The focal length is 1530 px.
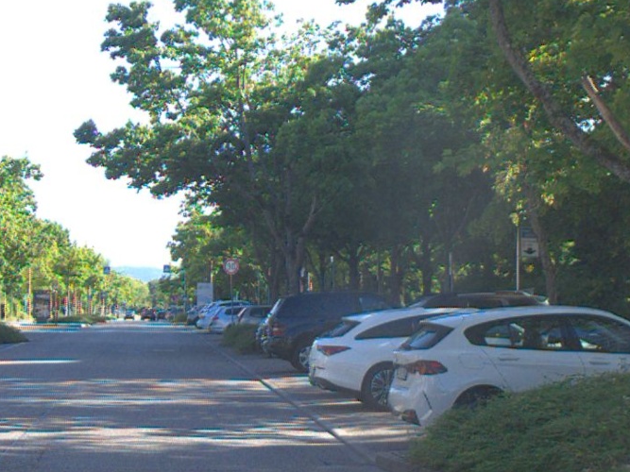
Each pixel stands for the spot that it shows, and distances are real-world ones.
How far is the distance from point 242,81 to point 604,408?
37.9 meters

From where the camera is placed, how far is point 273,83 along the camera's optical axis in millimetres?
55852

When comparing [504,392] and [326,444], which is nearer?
[504,392]

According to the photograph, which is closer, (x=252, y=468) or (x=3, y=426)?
(x=252, y=468)

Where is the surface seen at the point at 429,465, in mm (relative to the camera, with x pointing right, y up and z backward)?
(1058, -2032, -14191)

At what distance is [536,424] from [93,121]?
35.6m

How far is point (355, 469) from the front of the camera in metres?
14.9

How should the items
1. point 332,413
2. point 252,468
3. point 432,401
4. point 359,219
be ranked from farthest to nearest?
point 359,219, point 332,413, point 432,401, point 252,468

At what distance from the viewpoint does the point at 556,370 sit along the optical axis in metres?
16.4

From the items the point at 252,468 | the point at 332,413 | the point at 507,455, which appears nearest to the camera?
the point at 507,455

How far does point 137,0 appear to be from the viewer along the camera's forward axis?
1924 inches

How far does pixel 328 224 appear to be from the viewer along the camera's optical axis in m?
60.5

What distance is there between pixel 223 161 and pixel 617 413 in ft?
133

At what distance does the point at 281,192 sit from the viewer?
5273 cm

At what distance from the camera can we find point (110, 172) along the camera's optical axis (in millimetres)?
48334

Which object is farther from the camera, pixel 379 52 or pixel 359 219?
pixel 359 219

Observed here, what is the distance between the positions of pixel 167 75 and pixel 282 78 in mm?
7149

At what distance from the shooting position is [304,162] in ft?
163

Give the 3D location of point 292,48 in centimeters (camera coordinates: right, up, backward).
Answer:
(-86, 650, -5581)

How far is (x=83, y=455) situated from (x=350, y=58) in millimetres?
39754

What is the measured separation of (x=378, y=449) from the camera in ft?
55.9

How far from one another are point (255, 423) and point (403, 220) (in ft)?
162

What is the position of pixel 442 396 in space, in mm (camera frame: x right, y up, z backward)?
(1344, -1624, -16245)
